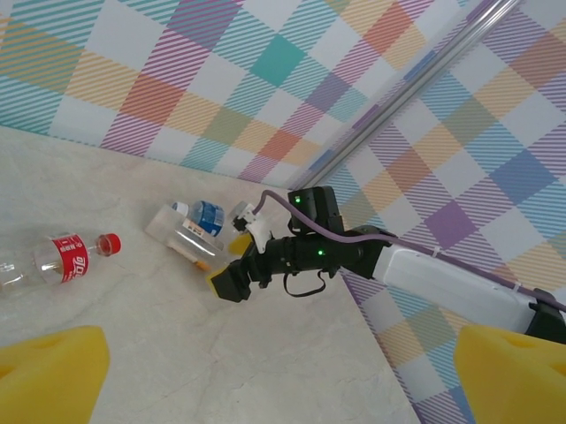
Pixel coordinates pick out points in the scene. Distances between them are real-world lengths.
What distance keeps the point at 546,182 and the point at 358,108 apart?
0.441m

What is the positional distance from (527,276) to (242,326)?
0.587 metres

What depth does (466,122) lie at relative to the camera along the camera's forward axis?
0.811 meters

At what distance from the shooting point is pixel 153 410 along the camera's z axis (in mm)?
423

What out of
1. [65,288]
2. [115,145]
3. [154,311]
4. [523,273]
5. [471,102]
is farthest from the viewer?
[471,102]

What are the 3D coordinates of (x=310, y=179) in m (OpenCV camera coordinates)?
(0.100, -0.101, 1.052)

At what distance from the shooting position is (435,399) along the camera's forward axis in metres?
0.792

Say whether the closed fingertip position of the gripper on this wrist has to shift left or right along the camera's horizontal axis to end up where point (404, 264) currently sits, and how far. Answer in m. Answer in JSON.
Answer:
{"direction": "right", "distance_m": 0.162}

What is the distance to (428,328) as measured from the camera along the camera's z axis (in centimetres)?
82.1

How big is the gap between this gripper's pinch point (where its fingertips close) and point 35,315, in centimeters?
42.8

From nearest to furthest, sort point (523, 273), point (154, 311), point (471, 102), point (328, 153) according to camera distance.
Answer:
point (154, 311) → point (523, 273) → point (471, 102) → point (328, 153)

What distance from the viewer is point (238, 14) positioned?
55.9cm

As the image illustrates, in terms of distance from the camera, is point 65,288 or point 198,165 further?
point 198,165

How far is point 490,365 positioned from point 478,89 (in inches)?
35.06

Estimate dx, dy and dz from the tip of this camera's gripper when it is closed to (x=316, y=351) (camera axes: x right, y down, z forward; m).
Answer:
(0.075, 0.237, 0.590)

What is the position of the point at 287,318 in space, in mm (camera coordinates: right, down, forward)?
(20, 209, 689)

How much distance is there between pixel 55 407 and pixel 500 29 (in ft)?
3.289

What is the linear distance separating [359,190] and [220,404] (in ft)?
2.207

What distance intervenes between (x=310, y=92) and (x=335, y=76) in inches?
2.50

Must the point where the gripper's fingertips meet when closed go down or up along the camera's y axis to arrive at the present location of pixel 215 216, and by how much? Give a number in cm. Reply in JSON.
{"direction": "up", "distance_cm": 2.8}

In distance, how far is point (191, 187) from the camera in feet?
2.436

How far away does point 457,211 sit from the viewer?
0.807 m

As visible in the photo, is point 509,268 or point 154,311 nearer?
point 154,311

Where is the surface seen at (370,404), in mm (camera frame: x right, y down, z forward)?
(185, 384, 691)

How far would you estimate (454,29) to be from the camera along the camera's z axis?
80.1 centimetres

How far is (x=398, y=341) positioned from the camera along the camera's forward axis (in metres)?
0.863

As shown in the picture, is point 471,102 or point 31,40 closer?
point 31,40
